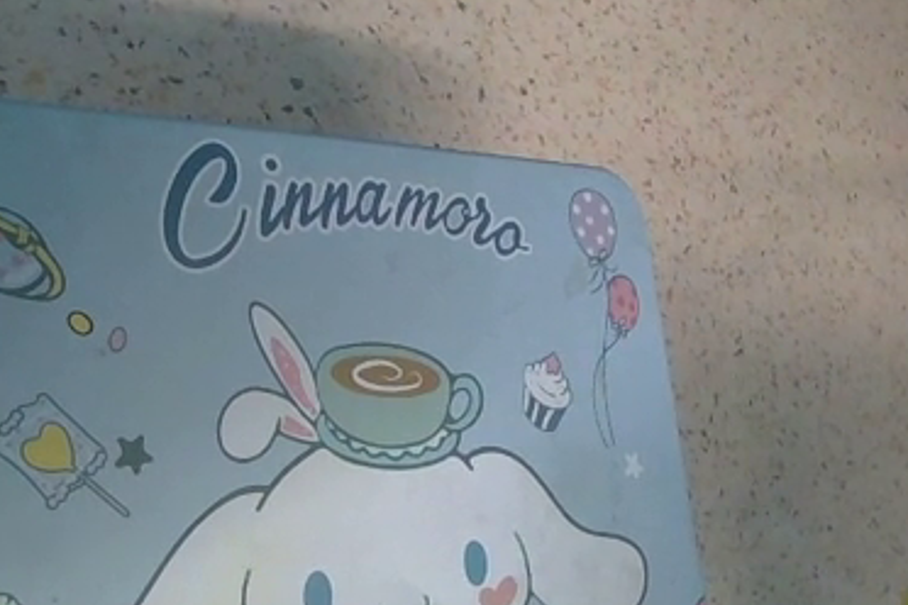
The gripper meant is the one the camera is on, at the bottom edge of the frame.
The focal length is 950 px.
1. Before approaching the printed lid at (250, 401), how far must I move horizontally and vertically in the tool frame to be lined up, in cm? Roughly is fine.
left: 3; down: 2
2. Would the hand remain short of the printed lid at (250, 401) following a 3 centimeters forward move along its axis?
Yes.
